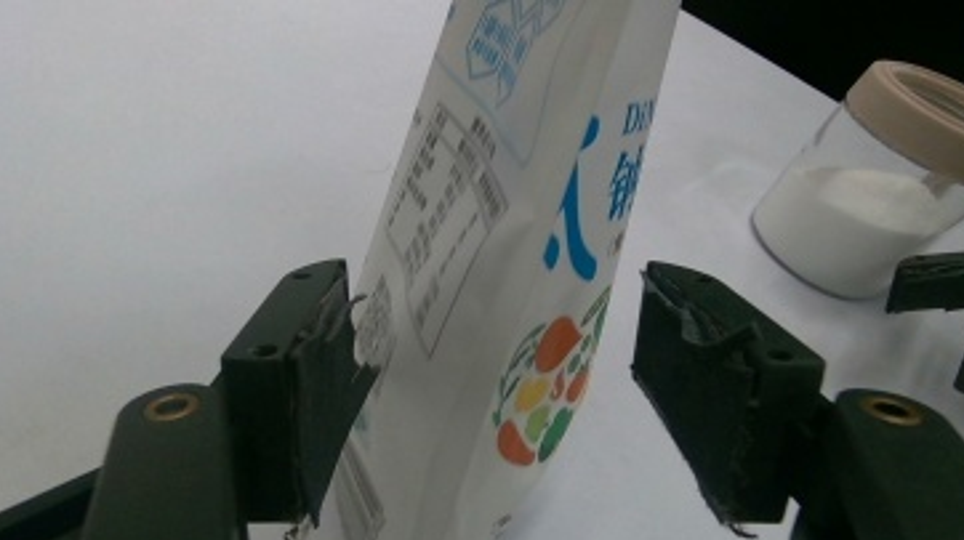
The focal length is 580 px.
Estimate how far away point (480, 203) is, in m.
0.105
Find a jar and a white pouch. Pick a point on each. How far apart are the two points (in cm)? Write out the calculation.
Jar: pixel (912, 155), depth ≈ 24.9 cm
White pouch: pixel (491, 259), depth ≈ 10.2 cm
Offset across the image ≈ 20.1 cm
Depth offset = 24.9 − 10.2 = 14.7 cm
Distance = √(offset across the image² + depth offset²) = √(20.1² + 14.7²) = 24.9 cm
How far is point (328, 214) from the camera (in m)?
0.240
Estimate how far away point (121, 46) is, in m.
0.280
